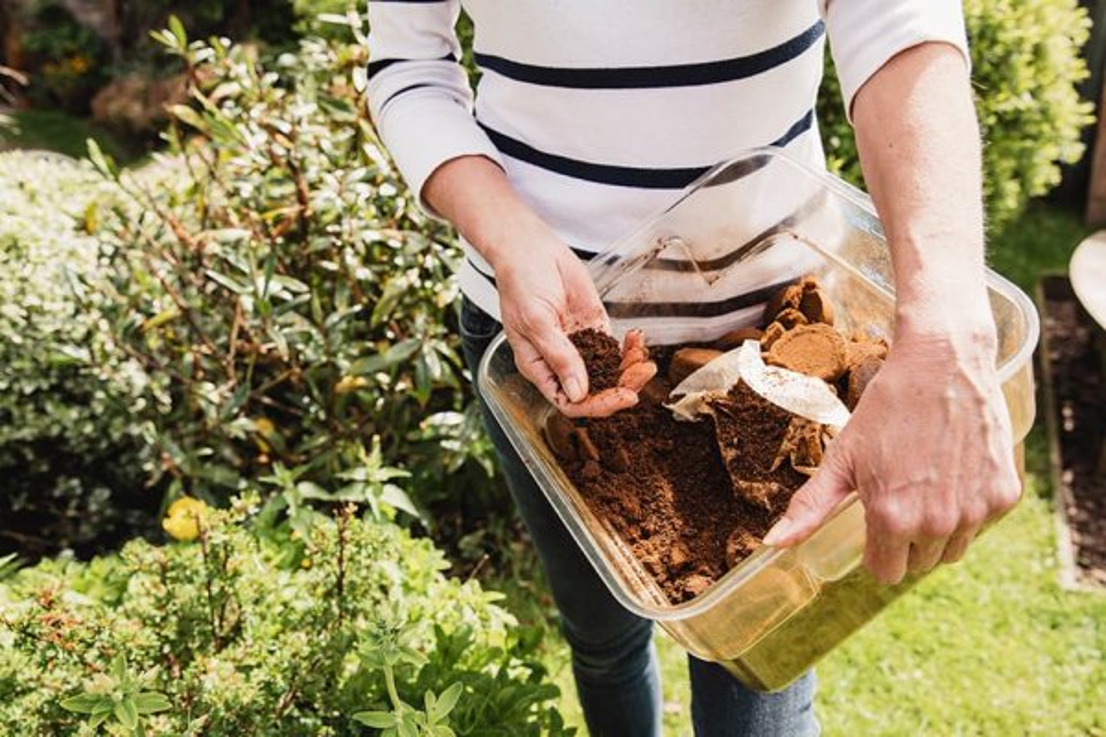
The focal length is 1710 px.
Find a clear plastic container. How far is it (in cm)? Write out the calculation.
Pixel: (710, 271)
Opposite edges: (732, 669), (771, 150)
Apparent size = sqrt((771 - 732)^2 + (669 - 150)^2) = 520 px
True size: about 38.0 cm
Distance from the camera = focal length * true size / apparent size = 1710 * 38.0 / 520 = 125.0 cm
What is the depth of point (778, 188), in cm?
126.5
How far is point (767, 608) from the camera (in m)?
1.076
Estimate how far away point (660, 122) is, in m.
1.232
